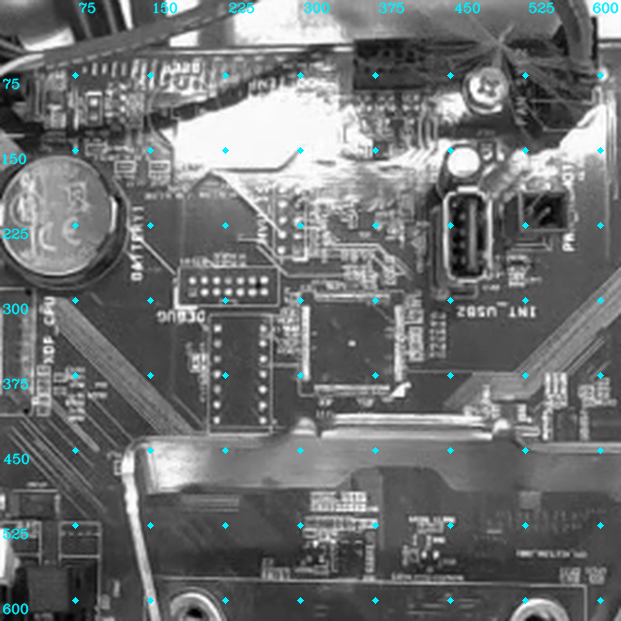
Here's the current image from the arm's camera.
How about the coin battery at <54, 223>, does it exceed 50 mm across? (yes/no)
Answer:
no
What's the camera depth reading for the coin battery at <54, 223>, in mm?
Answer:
153 mm
